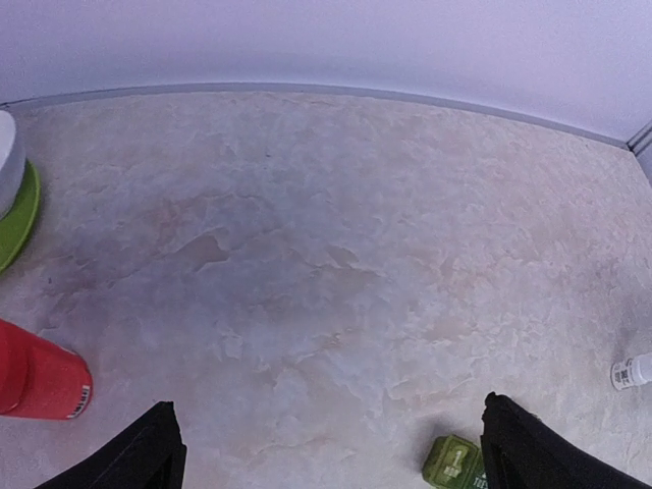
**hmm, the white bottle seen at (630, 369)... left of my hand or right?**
Should be right.

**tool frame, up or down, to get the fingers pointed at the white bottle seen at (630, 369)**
Go down.

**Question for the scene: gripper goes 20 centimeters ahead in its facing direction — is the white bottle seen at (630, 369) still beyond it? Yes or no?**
no

